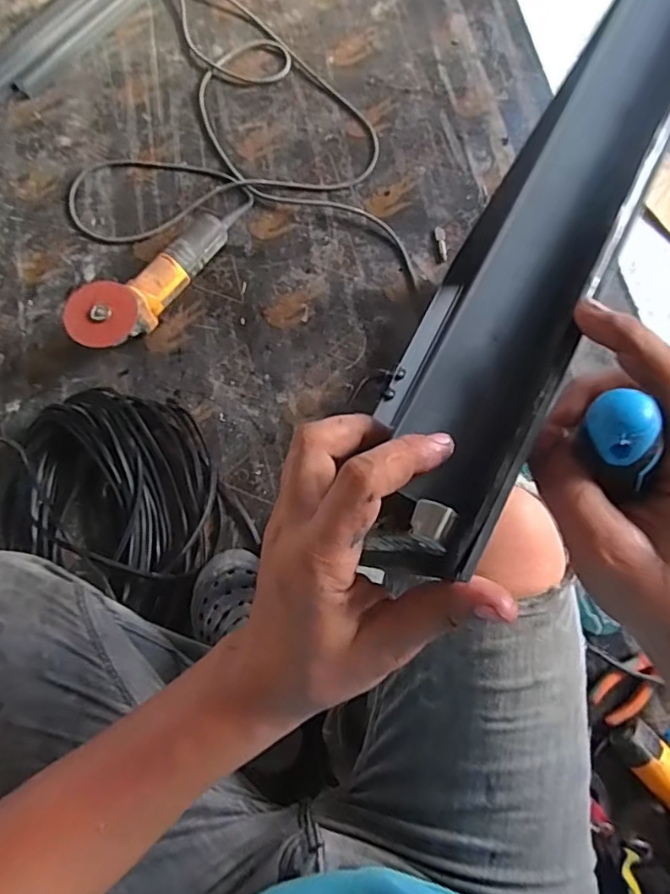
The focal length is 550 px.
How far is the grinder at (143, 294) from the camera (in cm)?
86.8
